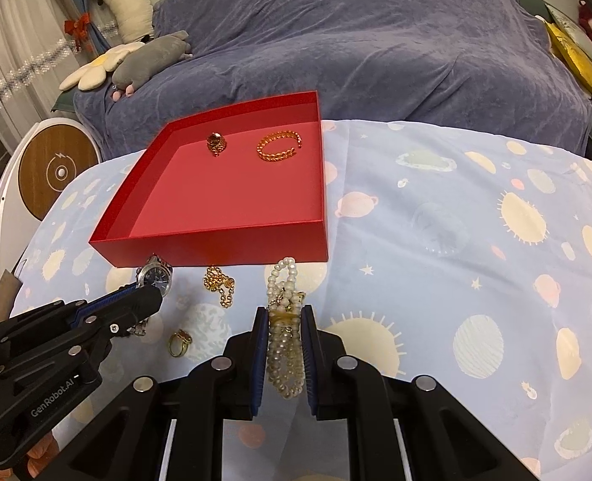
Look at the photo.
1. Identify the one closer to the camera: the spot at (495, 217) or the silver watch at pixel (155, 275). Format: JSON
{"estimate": "silver watch at pixel (155, 275)"}
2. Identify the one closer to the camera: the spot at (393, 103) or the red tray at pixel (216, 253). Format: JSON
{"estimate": "red tray at pixel (216, 253)"}
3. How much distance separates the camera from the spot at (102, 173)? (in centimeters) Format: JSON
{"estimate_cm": 41.8}
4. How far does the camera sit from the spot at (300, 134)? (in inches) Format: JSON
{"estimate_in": 13.1}
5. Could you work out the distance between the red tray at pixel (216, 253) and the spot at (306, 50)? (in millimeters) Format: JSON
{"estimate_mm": 755}
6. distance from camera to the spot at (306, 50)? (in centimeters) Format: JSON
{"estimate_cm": 64.9}
